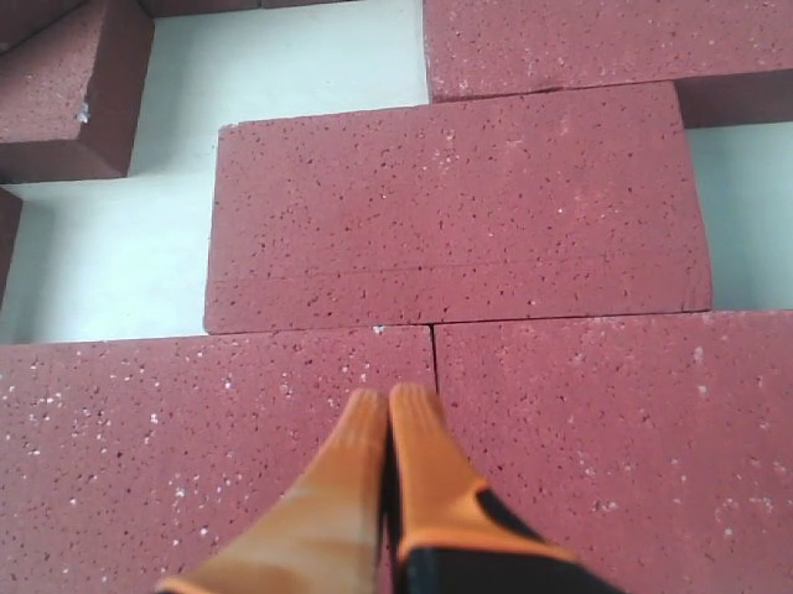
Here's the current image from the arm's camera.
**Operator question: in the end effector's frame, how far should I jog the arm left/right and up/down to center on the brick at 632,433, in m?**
Go 0.100 m right and 0.081 m down.

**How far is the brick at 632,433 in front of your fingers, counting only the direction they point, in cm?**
It's 11.4 cm.

